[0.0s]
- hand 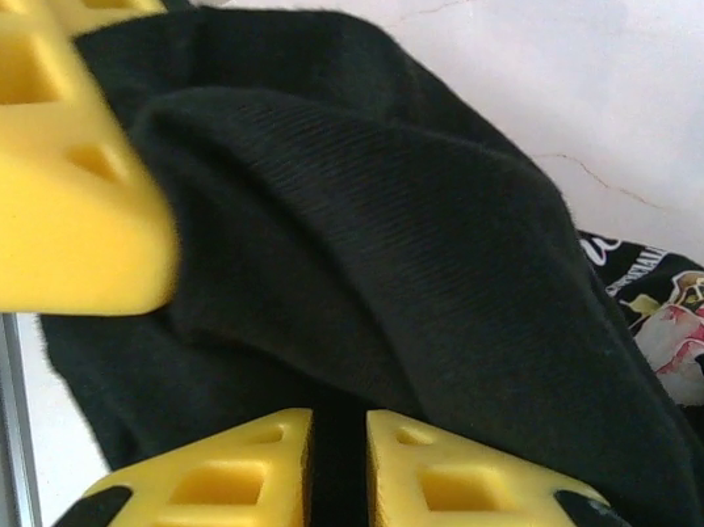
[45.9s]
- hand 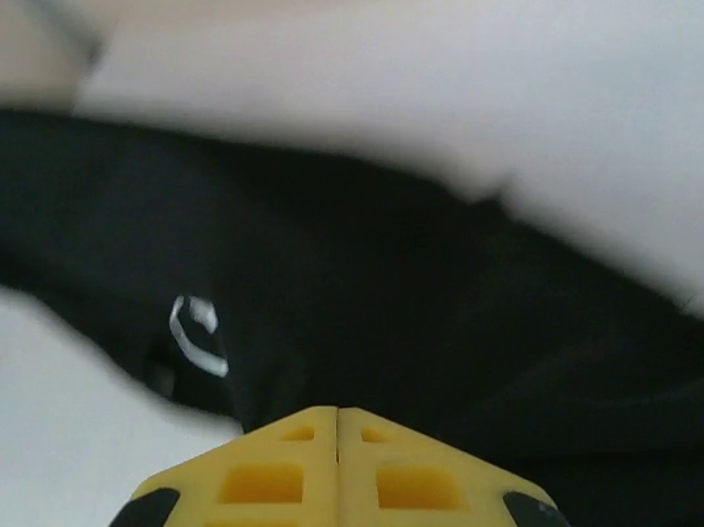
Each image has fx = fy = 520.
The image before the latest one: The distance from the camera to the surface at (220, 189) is 6.1 centimetres.
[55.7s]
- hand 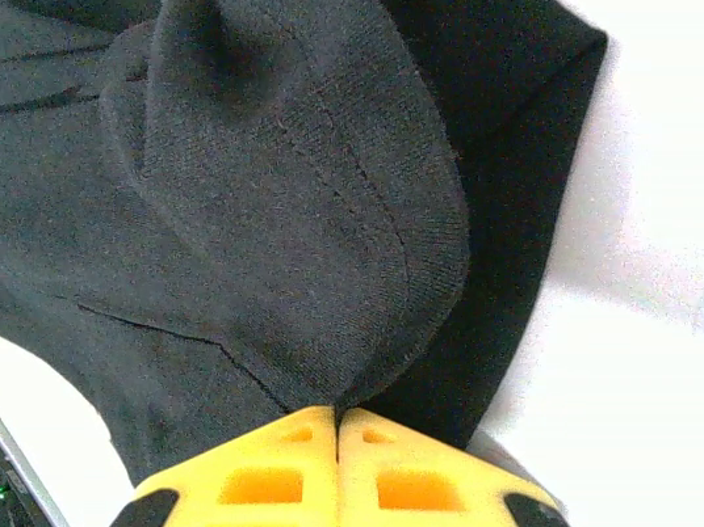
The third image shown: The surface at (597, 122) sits 10.4 centimetres from the camera.
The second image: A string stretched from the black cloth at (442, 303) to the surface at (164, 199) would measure 18.6 centimetres.
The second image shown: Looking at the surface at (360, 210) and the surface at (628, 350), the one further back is the surface at (360, 210).
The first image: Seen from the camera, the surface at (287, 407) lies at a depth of 8.2 centimetres.
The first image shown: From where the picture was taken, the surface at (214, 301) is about 6.6 centimetres away.
